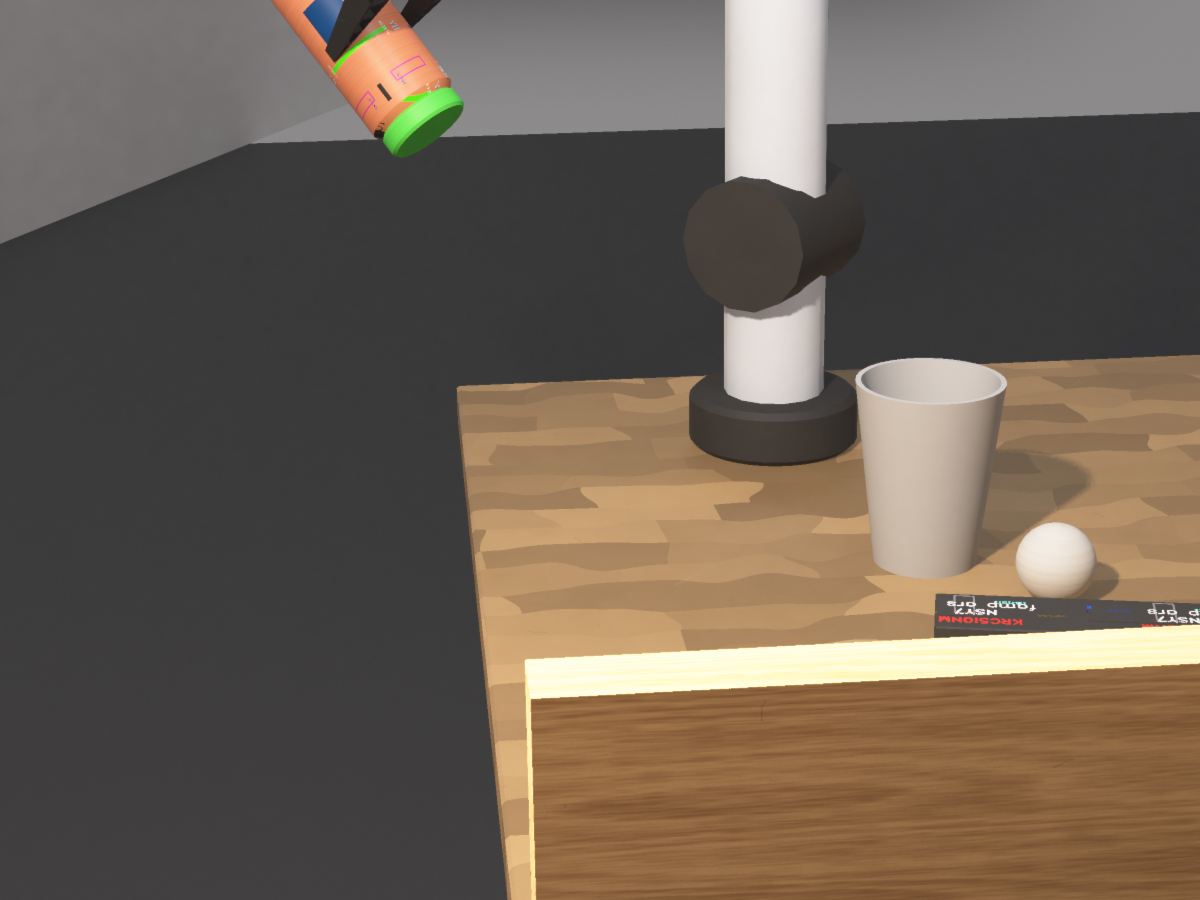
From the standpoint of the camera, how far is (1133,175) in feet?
16.585

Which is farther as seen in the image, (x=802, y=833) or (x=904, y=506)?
(x=904, y=506)

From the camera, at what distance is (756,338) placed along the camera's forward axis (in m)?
1.438

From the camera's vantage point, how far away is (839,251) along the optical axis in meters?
1.438

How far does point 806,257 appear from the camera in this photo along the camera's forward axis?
1.393 metres

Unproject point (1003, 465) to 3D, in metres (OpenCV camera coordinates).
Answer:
(0.252, 0.010, 1.439)

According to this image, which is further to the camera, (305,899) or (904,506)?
(305,899)

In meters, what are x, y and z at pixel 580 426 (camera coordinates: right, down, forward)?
(-0.013, -0.015, 1.520)

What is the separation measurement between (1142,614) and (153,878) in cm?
138.2

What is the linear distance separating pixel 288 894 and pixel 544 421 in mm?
881

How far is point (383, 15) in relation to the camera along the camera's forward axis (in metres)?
1.542

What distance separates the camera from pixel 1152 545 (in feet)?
4.304

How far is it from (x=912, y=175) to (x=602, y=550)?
388.8cm

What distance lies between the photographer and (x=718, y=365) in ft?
12.497

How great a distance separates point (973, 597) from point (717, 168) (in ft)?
13.399

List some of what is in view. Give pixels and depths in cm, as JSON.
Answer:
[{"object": "ball", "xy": [1056, 561], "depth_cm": 121.4}]

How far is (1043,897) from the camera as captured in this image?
1.723 ft
